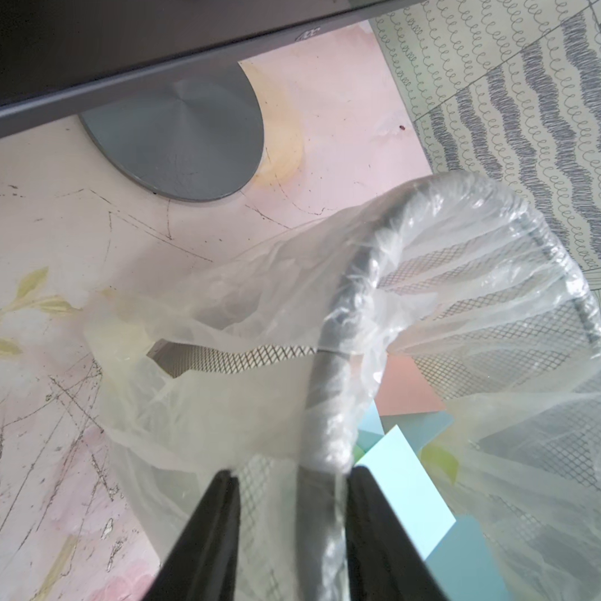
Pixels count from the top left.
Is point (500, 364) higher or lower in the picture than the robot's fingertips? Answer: higher
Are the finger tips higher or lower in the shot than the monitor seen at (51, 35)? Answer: lower
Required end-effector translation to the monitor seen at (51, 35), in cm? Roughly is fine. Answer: 7 left / 10 up / 7 forward
